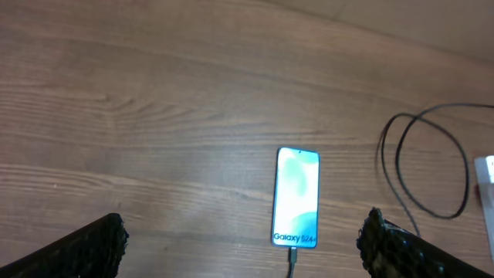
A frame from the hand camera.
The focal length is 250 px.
Any idea how wide the phone located at (296, 207) is?

7.5 cm

The phone located at (296, 207) — real length?

15.6 cm

Along the viewing direction, how far away is the phone located at (296, 207)?

41.0 cm

